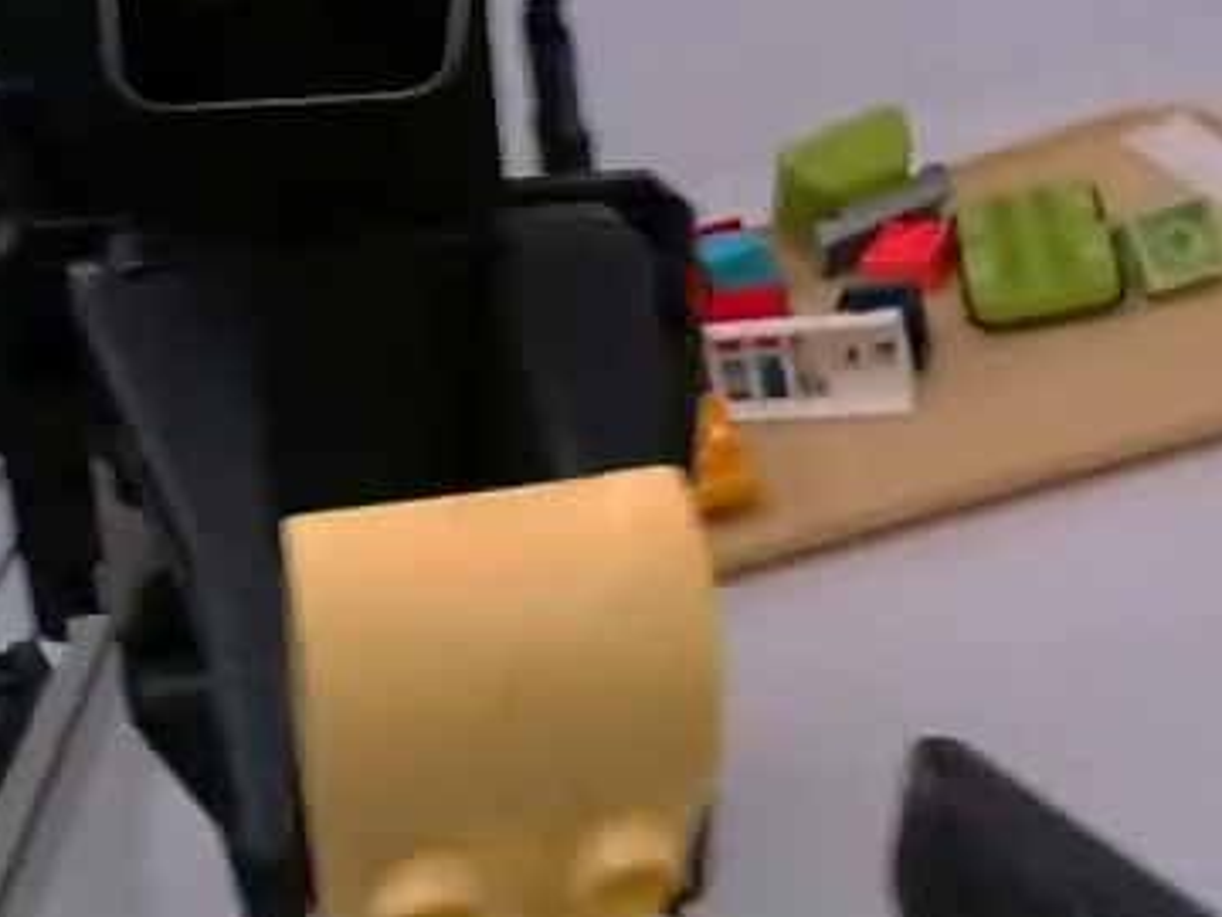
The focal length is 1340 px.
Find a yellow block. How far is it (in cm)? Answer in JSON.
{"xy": [500, 646], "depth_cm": 10.6}
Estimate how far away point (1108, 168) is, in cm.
63.8
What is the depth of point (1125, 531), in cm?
43.2
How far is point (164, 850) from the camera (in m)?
0.464
